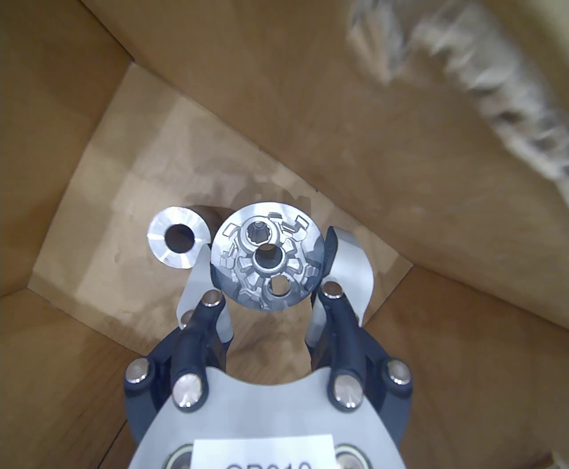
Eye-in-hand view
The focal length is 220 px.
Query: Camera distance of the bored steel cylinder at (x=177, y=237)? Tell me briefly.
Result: Somewhere near 13.6 cm.
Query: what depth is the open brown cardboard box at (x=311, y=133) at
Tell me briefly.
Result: 8.7 cm, roughly.
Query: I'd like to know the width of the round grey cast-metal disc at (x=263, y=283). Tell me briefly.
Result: Just about 5.5 cm.
